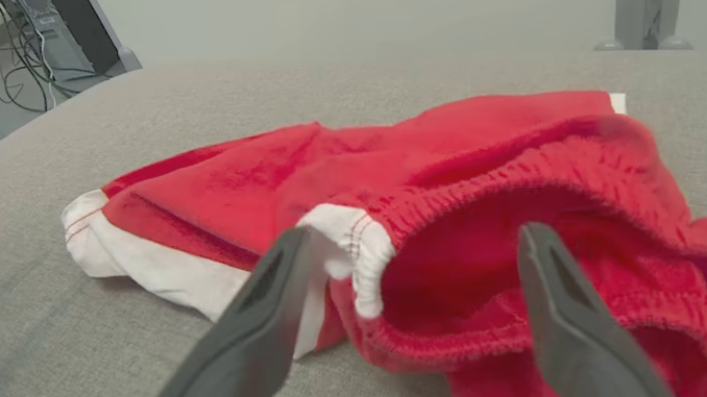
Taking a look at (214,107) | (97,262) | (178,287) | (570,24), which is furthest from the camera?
(570,24)

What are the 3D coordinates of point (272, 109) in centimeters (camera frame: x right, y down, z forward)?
(-5.8, -6.5, 38.7)

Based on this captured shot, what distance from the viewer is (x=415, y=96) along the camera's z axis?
343 mm

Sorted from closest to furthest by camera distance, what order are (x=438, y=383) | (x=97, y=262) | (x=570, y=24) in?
(x=438, y=383) → (x=97, y=262) → (x=570, y=24)

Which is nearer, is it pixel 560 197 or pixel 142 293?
pixel 560 197

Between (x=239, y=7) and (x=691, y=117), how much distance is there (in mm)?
759

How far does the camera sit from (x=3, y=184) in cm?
40.8

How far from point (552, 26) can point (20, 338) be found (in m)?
0.611

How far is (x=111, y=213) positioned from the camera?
24.4cm

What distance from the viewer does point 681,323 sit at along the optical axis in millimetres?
113

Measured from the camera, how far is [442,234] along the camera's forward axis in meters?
0.140

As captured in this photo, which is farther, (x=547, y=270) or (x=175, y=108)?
(x=175, y=108)

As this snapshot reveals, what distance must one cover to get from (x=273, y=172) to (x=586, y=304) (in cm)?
15.0

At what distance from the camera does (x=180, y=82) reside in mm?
495

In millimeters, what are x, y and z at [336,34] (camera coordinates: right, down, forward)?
(-24, -250, 796)

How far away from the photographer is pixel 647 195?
127 millimetres

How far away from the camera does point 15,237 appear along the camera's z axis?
33.8 cm

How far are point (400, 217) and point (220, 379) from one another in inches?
2.61

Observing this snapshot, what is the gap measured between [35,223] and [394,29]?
0.539 metres

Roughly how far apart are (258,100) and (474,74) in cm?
16.8

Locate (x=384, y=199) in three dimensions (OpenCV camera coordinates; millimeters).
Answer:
(9, 0, 139)

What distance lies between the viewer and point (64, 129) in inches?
18.28
